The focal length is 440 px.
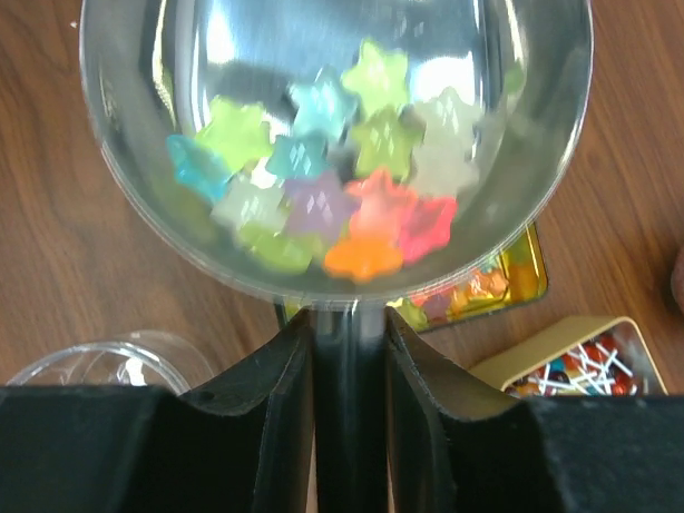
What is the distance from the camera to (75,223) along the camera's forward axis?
0.912 feet

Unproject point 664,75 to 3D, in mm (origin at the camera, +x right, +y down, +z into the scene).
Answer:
(287, -162, 381)

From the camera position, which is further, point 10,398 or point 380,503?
point 380,503

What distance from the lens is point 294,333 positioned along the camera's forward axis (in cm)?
11.4

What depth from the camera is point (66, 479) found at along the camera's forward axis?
3.1 cm

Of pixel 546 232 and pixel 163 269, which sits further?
pixel 546 232

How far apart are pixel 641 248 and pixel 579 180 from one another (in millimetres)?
79

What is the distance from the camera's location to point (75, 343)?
270 mm

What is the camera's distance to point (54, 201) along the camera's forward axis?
277 millimetres

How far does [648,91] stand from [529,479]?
459 mm

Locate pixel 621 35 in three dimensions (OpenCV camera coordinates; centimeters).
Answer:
(24.5, -19.5, 37.7)

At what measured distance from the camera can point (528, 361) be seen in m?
0.284

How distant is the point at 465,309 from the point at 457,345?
3.0cm

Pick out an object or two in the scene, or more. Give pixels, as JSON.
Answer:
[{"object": "scoop", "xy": [320, 42]}]

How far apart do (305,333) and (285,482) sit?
4.0 cm

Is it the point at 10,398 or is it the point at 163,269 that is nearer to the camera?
the point at 10,398

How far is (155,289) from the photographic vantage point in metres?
0.283

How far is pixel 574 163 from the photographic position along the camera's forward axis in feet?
1.158
